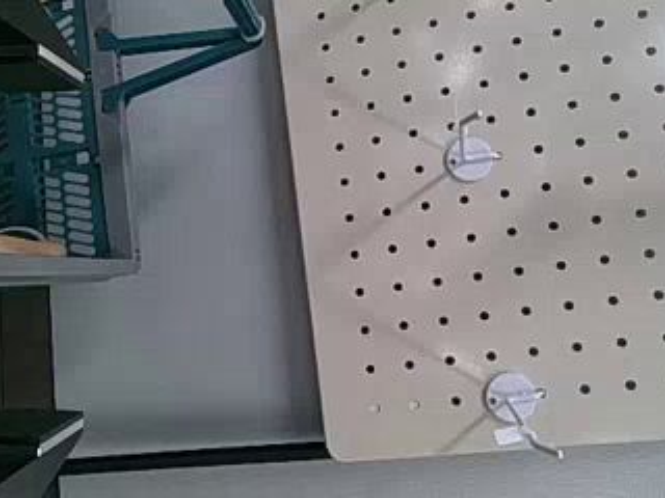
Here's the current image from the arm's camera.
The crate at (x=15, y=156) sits 13.3 inches from the camera.
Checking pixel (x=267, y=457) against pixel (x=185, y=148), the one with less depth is pixel (x=267, y=457).
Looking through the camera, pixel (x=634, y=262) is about 12.8 inches away.
